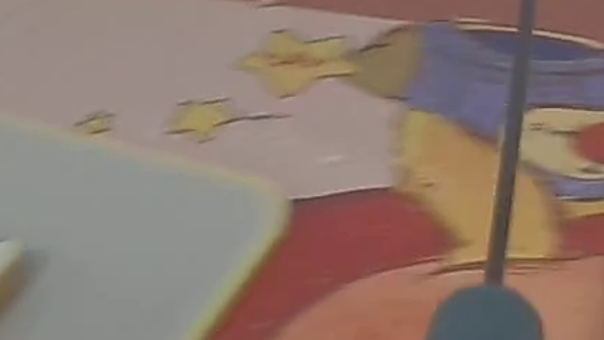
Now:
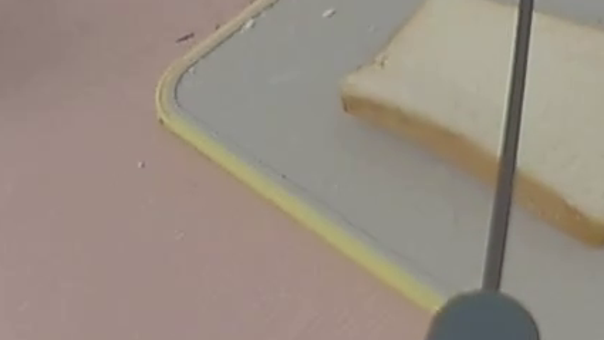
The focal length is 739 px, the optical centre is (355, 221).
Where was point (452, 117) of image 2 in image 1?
out of view
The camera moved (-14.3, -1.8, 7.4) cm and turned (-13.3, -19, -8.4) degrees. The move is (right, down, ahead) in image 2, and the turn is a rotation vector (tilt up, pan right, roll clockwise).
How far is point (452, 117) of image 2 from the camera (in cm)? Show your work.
Same point in image 1: out of view, so can't triangulate
Estimated depth ≈ 23.0 cm
